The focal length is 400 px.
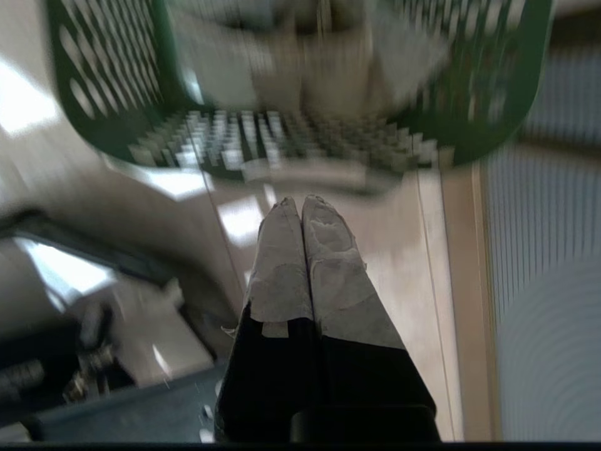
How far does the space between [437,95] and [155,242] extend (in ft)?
1.474

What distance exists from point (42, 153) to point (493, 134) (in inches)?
23.04

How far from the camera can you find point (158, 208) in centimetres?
61.6

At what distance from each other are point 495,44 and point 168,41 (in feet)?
1.274

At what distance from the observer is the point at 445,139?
17.42 inches

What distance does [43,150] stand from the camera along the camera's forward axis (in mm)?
567

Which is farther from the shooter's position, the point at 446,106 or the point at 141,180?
the point at 141,180

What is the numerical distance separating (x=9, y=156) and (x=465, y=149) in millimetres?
607

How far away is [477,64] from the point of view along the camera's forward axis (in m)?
0.408

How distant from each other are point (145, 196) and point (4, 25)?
0.292 meters

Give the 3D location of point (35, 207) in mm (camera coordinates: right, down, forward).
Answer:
(-405, -27, 589)

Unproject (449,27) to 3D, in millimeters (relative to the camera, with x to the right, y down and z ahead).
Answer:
(156, -208, 441)

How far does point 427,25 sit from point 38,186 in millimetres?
574

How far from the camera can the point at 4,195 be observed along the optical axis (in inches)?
22.72

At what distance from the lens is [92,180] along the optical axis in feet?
1.931

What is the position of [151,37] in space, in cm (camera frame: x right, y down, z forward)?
(-18.7, -23.4, 49.3)

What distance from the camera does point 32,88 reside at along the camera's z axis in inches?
21.33

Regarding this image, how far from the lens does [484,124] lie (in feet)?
1.327

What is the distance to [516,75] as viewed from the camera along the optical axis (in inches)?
14.18
